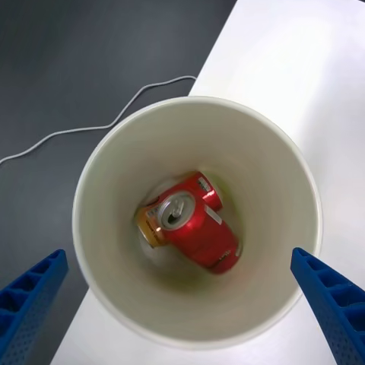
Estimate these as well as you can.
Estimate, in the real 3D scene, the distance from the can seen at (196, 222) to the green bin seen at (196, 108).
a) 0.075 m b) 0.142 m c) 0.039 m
b) 0.142 m
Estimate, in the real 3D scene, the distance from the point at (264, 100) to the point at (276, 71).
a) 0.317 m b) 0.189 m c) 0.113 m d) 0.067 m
d) 0.067 m
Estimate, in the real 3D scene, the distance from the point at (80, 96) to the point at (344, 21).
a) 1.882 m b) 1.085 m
b) 1.085 m
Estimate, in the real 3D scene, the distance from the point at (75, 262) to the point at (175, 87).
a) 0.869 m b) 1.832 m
a) 0.869 m
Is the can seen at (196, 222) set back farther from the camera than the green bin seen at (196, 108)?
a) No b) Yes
b) Yes
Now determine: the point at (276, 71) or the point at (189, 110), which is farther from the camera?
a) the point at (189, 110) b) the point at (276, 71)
b) the point at (276, 71)
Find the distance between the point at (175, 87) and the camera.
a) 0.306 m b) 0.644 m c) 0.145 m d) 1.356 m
d) 1.356 m
